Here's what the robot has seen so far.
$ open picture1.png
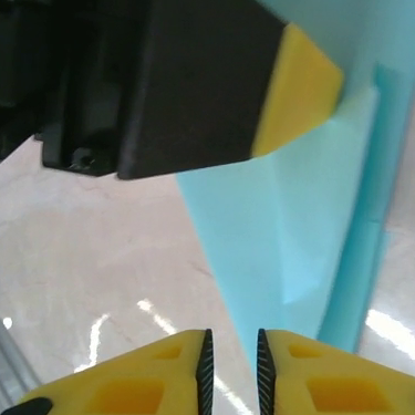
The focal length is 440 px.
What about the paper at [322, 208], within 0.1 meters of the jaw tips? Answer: Yes
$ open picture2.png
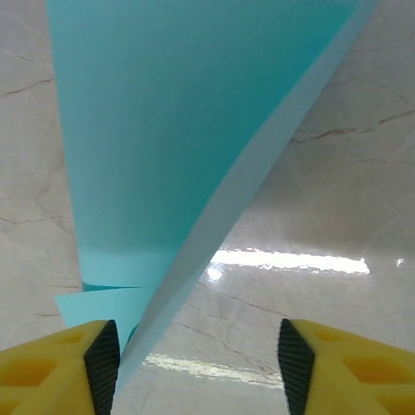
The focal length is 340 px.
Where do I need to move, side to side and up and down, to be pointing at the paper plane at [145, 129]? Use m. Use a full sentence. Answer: Pointing the fingers straight at the paper plane at [145, 129] calls for a shift of 0.018 meters left and 0.045 meters up.
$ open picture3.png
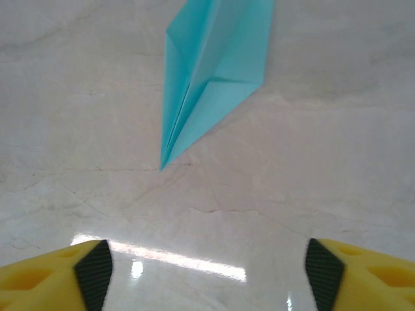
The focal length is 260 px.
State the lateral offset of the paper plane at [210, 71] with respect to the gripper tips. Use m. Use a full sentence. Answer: The sideways correction needed to align the end effector with the paper plane at [210, 71] is 0.004 meters right.
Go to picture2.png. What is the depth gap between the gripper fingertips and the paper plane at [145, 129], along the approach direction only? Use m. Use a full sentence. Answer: The forward distance from the fingertips along the gripper's axis to the paper plane at [145, 129] is 0.049 meters.
